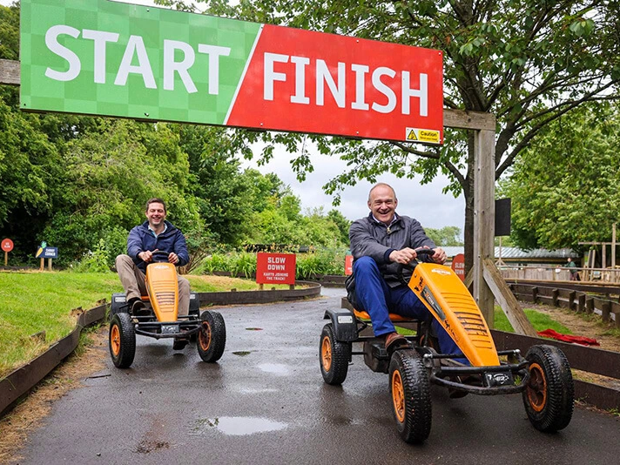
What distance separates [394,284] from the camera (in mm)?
4622

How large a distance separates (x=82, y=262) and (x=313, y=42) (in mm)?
13817

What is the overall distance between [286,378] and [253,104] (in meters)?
2.74

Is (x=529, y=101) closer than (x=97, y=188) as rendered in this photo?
Yes

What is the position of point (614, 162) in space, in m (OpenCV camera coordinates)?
(12.24, -2.82, 23.85)

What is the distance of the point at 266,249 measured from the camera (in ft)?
91.1

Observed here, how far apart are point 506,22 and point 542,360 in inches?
251

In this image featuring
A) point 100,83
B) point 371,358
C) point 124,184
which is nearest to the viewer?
point 371,358

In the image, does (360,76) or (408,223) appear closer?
(408,223)

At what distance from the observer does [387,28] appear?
9.97 m

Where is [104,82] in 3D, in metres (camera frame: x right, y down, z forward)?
(-1.97, -1.43, 5.60)

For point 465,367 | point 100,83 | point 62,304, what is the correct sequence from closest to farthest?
point 465,367 → point 100,83 → point 62,304

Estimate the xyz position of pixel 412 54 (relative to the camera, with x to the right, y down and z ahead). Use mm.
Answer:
(1141, -1986, 6584)

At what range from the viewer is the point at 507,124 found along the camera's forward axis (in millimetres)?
10088

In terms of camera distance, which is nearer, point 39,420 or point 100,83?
point 39,420

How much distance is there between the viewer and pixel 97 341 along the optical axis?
704 cm

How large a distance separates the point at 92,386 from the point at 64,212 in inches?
1010

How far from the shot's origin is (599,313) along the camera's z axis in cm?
1123

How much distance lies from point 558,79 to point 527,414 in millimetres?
6652

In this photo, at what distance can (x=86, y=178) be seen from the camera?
27689 millimetres

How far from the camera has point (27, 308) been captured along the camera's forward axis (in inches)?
296

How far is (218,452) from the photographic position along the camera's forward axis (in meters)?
3.27

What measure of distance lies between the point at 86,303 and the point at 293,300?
5.74 m
